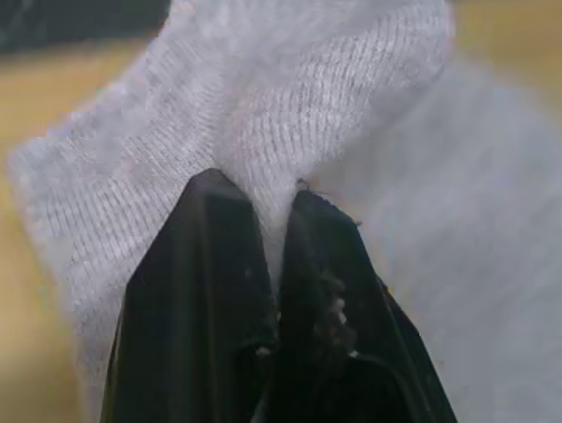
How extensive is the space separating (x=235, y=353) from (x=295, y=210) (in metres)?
0.026

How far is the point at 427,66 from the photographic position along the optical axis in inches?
4.23

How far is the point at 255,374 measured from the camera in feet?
0.212

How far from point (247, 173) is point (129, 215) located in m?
0.029

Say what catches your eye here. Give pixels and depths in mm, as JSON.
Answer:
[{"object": "light grey sock", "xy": [303, 69], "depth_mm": 99}]

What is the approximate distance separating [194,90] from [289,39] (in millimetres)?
21

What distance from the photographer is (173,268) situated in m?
0.069

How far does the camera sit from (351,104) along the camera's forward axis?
0.096m

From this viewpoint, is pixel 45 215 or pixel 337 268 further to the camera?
pixel 45 215

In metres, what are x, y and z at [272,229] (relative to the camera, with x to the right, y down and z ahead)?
(-0.001, 0.002, 0.083)

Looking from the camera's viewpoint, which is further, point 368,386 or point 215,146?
point 215,146

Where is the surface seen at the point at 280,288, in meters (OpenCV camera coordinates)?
(0.000, 0.010, 0.079)

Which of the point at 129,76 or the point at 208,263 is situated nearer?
the point at 208,263

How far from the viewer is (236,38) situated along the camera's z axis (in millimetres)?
124

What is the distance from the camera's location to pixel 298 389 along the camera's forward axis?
70 millimetres

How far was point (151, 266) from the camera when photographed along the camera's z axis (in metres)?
0.071

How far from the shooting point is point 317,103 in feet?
0.305

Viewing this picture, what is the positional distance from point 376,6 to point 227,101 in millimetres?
33
